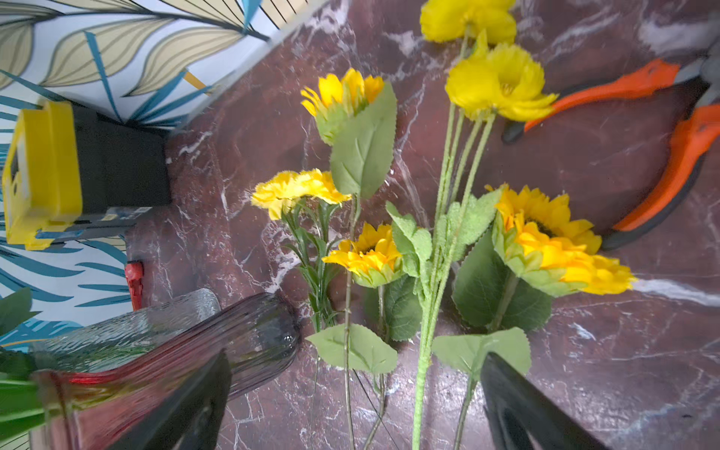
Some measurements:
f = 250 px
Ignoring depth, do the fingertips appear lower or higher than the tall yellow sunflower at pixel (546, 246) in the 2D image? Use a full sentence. In the 2D image, the fingertips appear lower than the tall yellow sunflower at pixel (546, 246).
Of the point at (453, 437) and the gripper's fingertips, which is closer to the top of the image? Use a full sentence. The gripper's fingertips are nearer the top of the image than the point at (453, 437).
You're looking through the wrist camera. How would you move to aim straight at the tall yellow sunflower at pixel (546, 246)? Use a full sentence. Lining the jaws up with the tall yellow sunflower at pixel (546, 246) requires a translation of 0.107 m to the right and 0.013 m up.
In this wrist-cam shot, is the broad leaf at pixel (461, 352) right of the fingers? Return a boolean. true
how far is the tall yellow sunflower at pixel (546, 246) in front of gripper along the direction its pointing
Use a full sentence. In the gripper's forward direction, the gap from the tips to the tall yellow sunflower at pixel (546, 246) measures 0.060 m.
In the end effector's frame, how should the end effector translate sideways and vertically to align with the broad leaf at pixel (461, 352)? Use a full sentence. Move the gripper 0.085 m to the right and 0.090 m down.
